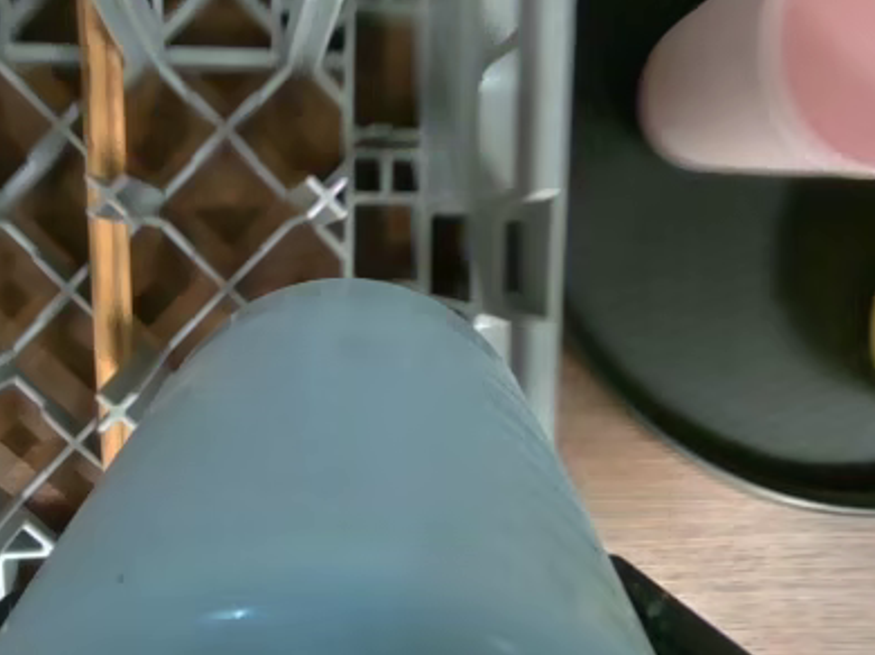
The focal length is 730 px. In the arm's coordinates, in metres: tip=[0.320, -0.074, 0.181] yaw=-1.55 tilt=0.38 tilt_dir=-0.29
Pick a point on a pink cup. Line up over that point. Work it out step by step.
Pink cup: at (824, 75)
Going straight down, the gripper lands at: (279, 385)
Gap right in the picture ≈ 0.145 m
Gap up in the picture ≈ 0.098 m
Picture right, in the arm's axes = (cos(yaw), sin(yaw)) = (cos(-1.55), sin(-1.55)) = (0.021, -1.000)
Picture up, in the arm's axes = (-sin(yaw), cos(yaw)) = (1.000, 0.021)
Move = gap right × picture right + gap up × picture up = 0.145 × (0.021, -1.000) + 0.098 × (1.000, 0.021) = (0.101, -0.143) m
New position = tip + move = (0.320, -0.074) + (0.101, -0.143) = (0.421, -0.217) m
Length of the move = √(0.101² + (-0.143)²) = 0.175 m
Lined up before the move (within 0.02 m)? 0.175 ≥ 0.02, so no
